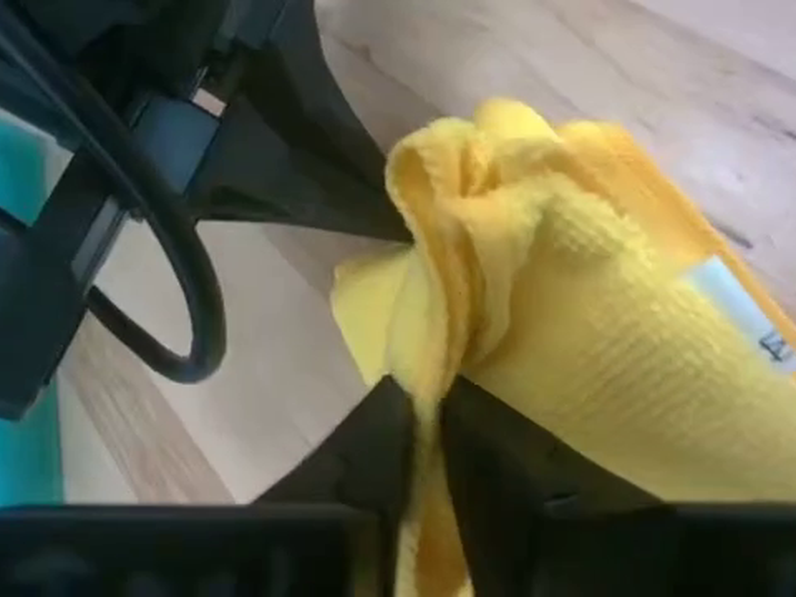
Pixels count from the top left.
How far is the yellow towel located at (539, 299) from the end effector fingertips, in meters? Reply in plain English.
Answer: Right now, the yellow towel located at (539, 299) is 0.033 m from the gripper tips.
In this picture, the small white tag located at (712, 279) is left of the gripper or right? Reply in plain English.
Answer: Relative to the gripper, the small white tag located at (712, 279) is on the right.
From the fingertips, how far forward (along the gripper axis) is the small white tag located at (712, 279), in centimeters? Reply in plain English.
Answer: Along where the gripper points, the separation between its tips and the small white tag located at (712, 279) is 1.2 cm.
